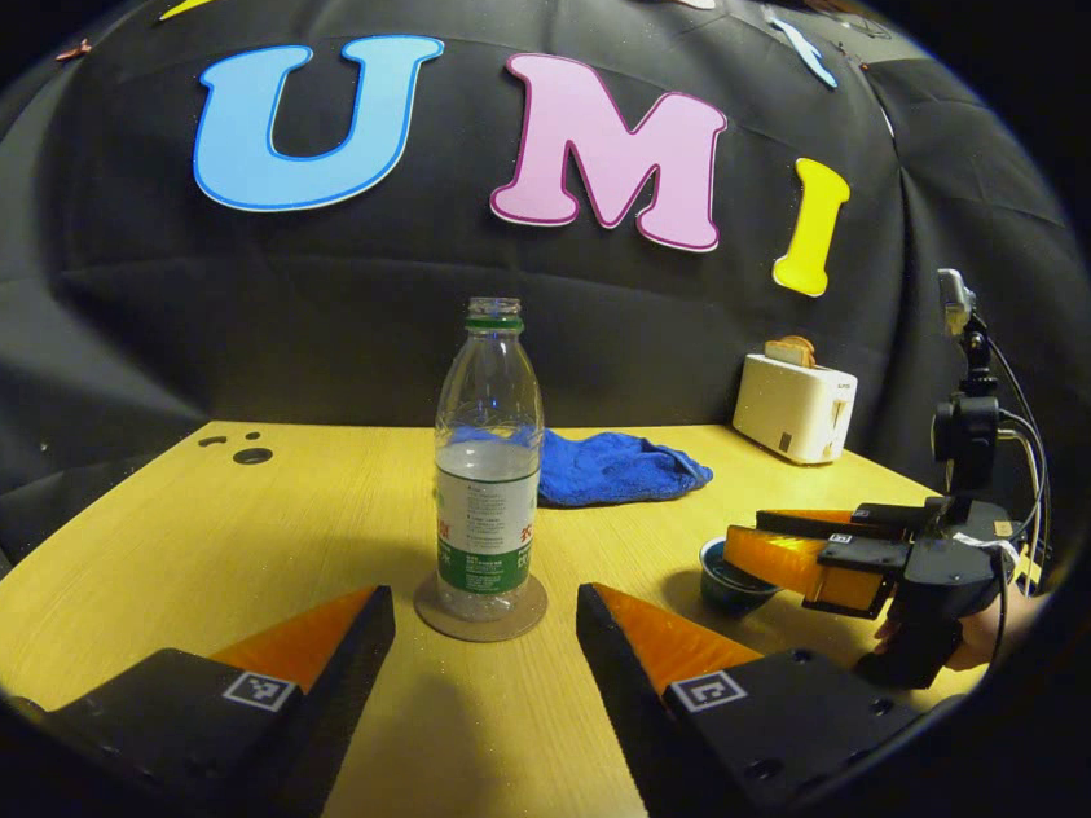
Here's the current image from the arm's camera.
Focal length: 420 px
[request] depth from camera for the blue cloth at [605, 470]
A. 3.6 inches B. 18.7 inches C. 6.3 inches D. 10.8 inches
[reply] B. 18.7 inches
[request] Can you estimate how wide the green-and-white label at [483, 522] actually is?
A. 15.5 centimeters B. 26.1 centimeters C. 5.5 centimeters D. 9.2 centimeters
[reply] C. 5.5 centimeters
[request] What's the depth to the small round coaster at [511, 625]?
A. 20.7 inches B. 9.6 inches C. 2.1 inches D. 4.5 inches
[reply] B. 9.6 inches
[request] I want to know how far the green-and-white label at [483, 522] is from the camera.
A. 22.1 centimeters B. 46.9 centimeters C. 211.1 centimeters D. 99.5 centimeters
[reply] A. 22.1 centimeters
